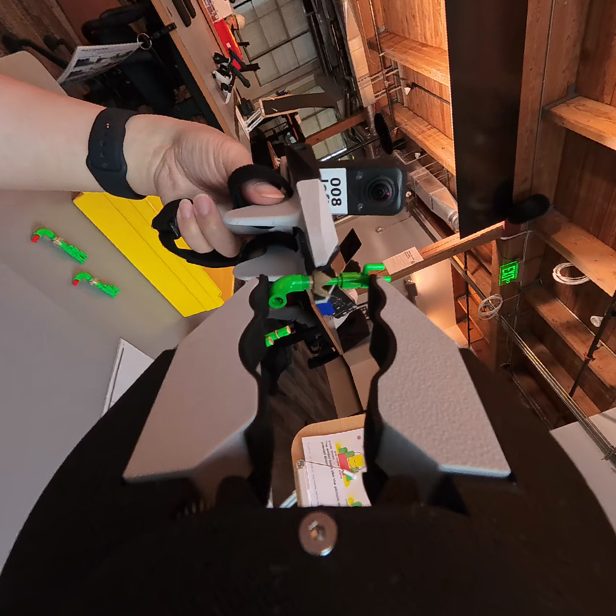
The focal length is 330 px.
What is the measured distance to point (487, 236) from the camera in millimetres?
3719

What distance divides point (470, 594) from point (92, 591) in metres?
0.051

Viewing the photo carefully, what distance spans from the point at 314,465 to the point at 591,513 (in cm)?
54.6

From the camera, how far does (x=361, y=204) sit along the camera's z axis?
27.8 centimetres

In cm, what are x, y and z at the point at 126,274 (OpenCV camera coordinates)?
(-29.6, -5.5, 55.4)

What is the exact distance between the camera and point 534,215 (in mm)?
3231

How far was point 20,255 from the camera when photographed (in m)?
0.389

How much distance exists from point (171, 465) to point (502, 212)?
4203mm

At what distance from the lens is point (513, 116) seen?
9.188 ft

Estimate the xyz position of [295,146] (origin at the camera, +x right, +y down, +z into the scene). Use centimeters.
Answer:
(-0.7, -10.4, 21.1)

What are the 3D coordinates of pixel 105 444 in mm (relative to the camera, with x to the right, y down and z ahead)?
(-41, 28, 70)

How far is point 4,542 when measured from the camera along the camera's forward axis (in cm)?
27.6

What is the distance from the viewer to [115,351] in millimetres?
465

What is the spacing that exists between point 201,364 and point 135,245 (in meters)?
0.538

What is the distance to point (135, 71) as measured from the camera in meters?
1.668

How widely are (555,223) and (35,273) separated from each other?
14.446 feet

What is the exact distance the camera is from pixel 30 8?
1874 millimetres
